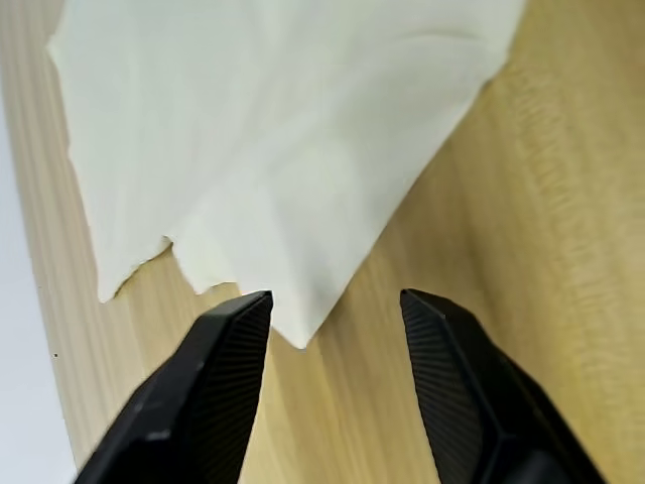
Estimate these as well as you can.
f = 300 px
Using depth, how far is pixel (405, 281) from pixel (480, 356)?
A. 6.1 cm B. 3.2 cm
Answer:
A
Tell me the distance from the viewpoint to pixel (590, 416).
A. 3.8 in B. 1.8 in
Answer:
A
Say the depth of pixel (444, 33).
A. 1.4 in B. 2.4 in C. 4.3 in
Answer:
C
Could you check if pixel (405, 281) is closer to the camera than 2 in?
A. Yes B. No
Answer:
B
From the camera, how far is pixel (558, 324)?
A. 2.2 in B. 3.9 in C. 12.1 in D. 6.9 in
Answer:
B
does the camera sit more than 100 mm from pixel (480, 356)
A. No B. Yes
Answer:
A
